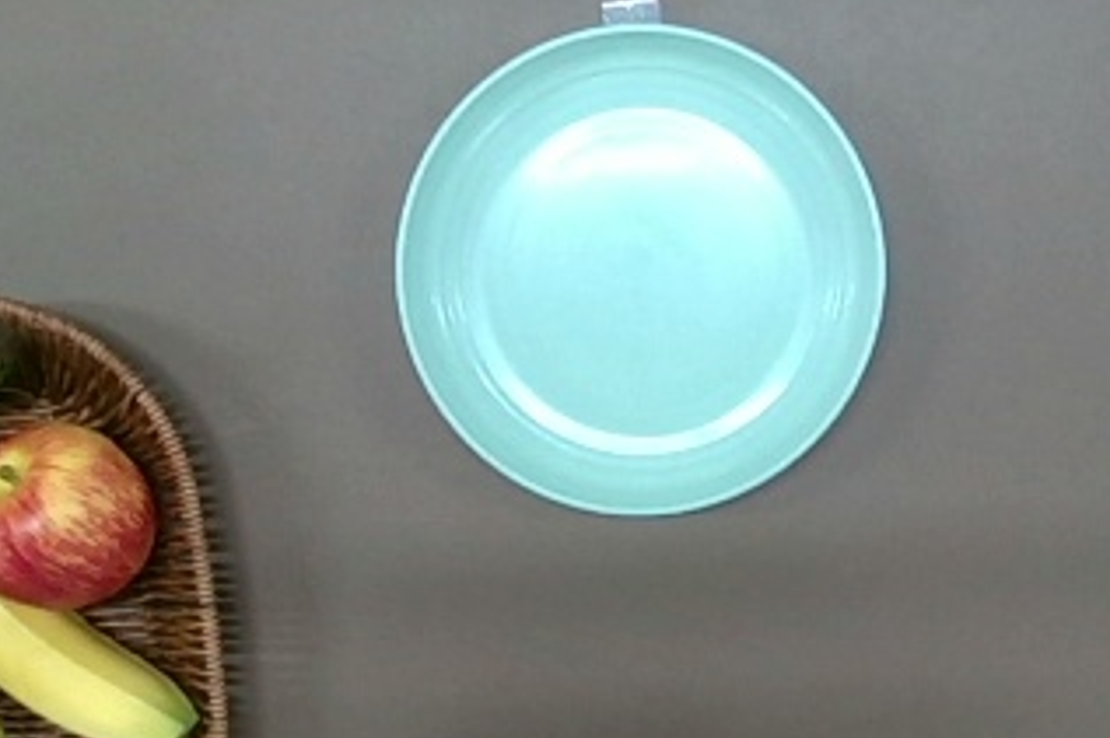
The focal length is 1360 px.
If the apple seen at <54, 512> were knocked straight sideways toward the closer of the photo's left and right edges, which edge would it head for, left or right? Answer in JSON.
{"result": "left"}

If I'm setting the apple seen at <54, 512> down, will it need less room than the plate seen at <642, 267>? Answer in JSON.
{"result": "yes"}

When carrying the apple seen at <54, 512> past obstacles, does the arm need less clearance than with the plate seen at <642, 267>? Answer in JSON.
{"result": "yes"}

